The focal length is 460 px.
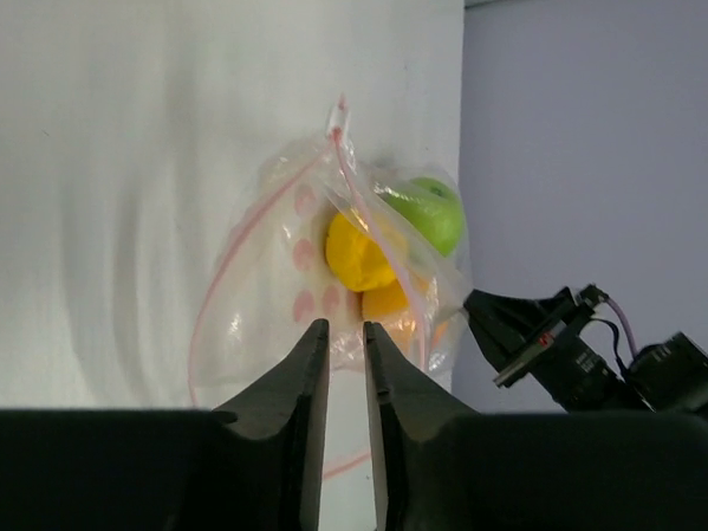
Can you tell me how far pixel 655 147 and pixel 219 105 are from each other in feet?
2.094

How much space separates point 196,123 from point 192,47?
39mm

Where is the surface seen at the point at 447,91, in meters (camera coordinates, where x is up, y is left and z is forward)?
(0.240, -0.129, 0.638)

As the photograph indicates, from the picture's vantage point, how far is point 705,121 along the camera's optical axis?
2.034ft

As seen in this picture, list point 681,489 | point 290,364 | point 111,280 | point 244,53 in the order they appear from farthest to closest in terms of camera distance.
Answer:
point 244,53 > point 111,280 > point 290,364 > point 681,489

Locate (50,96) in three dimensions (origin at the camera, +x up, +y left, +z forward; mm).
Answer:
(67, 120, 182)

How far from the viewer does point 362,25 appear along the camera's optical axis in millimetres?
410

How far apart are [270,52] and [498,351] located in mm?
311

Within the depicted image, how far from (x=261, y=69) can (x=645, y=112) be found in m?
0.601

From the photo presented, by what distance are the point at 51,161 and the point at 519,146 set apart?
0.686m

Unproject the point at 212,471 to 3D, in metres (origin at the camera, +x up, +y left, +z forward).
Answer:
(-0.016, 0.011, 0.035)

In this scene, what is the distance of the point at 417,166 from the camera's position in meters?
0.544

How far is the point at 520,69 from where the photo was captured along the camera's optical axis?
0.727m

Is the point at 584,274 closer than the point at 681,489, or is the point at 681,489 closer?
the point at 681,489

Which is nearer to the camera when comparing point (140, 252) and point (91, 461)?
point (91, 461)

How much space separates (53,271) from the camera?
18.5cm

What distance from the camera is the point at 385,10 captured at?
45.1 cm

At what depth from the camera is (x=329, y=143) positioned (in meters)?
0.367

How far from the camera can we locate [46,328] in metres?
0.183

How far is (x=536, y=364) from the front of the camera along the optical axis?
1.340ft

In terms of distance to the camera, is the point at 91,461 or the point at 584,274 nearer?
the point at 91,461

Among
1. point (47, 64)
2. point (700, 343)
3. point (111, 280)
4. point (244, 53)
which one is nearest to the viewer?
point (47, 64)

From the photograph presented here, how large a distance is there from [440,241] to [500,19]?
524 mm
